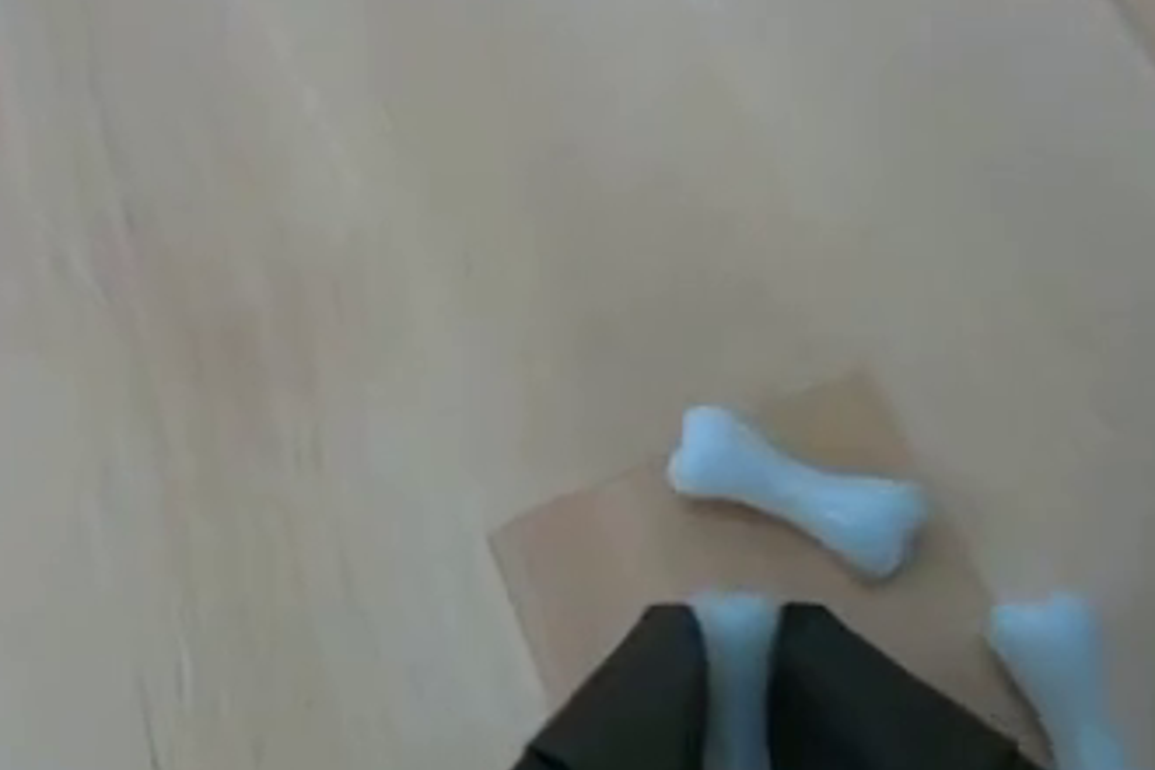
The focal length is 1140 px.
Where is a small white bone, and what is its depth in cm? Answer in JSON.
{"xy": [862, 516], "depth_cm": 11.1}
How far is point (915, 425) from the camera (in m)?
0.115
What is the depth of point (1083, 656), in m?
0.105
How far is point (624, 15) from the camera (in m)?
0.135
